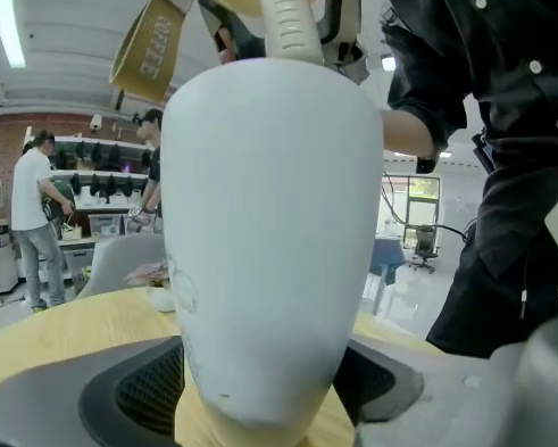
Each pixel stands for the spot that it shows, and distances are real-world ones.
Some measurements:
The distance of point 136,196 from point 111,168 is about 1.7 ft.
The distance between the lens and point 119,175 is 5.7 ft.
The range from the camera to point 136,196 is 6.4 ft.
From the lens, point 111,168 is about 5.5 ft away.
